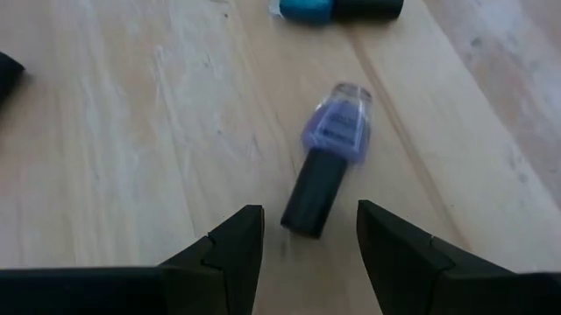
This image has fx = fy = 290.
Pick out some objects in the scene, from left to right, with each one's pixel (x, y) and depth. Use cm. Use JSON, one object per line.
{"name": "black plastic object", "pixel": [321, 175], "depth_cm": 10.7}
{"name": "purple nail polish bottle", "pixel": [337, 136], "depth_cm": 10.9}

